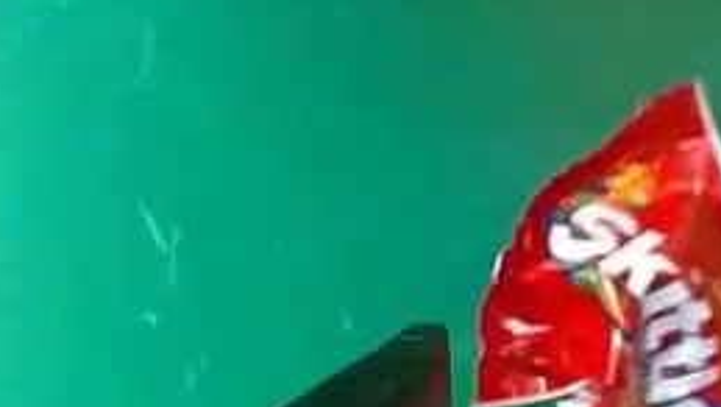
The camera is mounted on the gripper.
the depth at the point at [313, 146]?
173 millimeters

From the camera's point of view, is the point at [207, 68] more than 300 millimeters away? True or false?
false

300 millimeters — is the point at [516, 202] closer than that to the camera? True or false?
true

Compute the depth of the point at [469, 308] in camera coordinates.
165 millimeters

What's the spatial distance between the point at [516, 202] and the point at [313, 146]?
39 millimeters

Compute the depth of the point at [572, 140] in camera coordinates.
161 millimeters

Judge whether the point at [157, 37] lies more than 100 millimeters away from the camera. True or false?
true

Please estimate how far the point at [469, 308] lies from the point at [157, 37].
77 millimeters

